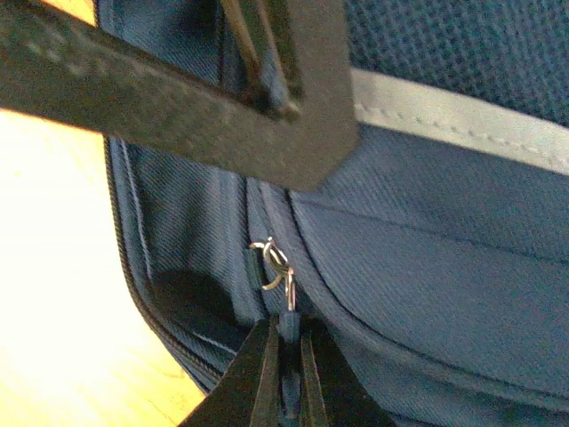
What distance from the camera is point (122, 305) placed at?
0.160 metres

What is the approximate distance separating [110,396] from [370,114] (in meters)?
0.170

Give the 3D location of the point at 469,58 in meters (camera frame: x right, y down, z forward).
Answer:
(0.039, -0.032, 0.072)

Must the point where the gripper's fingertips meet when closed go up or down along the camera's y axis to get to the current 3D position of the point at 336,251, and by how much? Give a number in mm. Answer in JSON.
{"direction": "up", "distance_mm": 25}

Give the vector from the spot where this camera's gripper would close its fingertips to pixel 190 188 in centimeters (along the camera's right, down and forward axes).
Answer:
(-2.8, -4.1, 0.4)

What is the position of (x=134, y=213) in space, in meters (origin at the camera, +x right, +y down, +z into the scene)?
(-0.043, 0.000, 0.100)

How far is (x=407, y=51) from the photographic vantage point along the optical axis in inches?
2.78

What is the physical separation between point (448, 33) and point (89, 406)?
0.653ft

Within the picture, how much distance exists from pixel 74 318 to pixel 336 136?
0.502 feet

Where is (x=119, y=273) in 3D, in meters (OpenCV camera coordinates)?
(-0.076, 0.028, 0.159)

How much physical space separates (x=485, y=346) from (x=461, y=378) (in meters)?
0.011

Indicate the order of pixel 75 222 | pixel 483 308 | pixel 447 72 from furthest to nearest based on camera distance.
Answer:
pixel 75 222
pixel 483 308
pixel 447 72

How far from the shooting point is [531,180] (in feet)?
0.278

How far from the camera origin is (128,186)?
9.9 cm

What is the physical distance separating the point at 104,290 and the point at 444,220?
146mm

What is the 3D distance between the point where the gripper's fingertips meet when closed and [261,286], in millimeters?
15

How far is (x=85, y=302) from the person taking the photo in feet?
0.517

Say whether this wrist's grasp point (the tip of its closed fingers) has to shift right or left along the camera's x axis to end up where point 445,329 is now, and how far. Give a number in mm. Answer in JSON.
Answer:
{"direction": "right", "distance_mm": 42}

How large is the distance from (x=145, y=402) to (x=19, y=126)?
0.137 metres

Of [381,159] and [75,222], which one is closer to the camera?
[381,159]

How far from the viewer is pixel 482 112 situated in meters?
0.077

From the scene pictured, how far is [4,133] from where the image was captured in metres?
0.150

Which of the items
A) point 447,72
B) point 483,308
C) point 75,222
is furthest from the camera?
point 75,222

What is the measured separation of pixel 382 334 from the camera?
0.090 metres

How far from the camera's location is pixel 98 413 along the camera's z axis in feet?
0.528

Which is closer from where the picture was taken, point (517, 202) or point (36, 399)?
point (517, 202)

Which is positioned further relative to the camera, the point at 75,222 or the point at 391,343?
the point at 75,222
